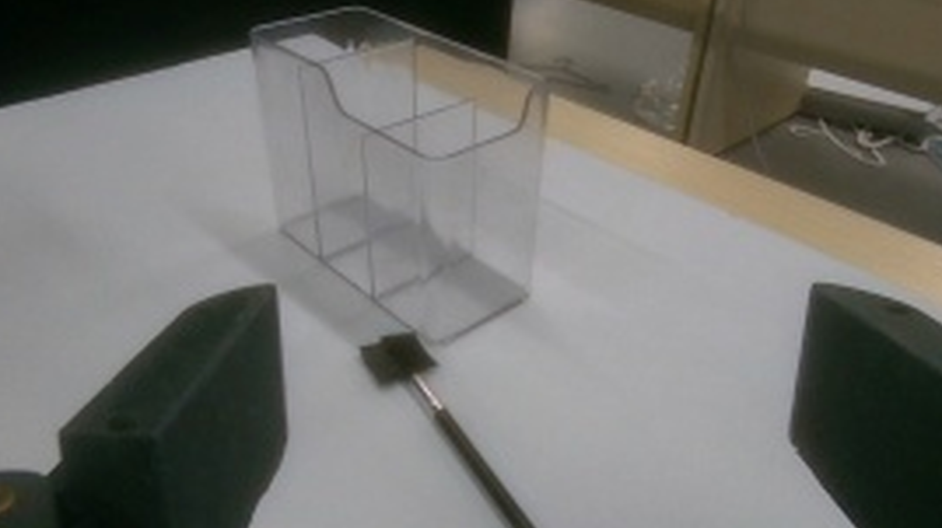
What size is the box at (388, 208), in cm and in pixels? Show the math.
Physical size: about 12.5 cm
Edge pixels: (380, 308), (404, 26)
Size in the image = sqrt((404 - 380)^2 + (308 - 26)^2) = 283 px
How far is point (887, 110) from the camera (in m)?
2.123
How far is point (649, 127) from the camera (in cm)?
207.6
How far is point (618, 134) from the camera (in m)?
0.537
